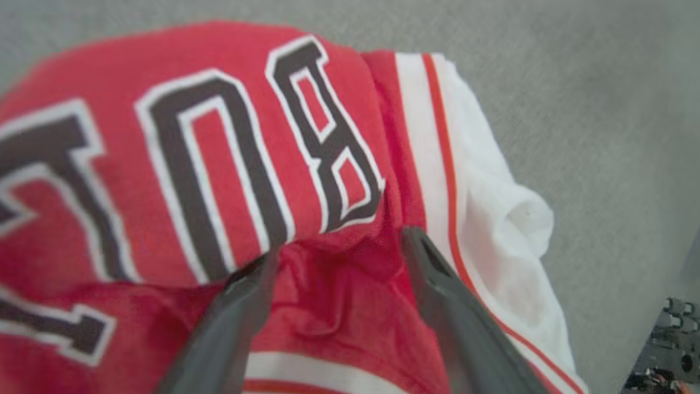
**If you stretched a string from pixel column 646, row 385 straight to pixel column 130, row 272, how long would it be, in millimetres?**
572

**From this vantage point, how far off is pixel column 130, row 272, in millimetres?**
80

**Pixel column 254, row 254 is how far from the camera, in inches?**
3.3

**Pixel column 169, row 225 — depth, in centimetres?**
7.6

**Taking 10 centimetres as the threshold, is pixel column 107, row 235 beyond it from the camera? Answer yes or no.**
No

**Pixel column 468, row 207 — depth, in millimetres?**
133

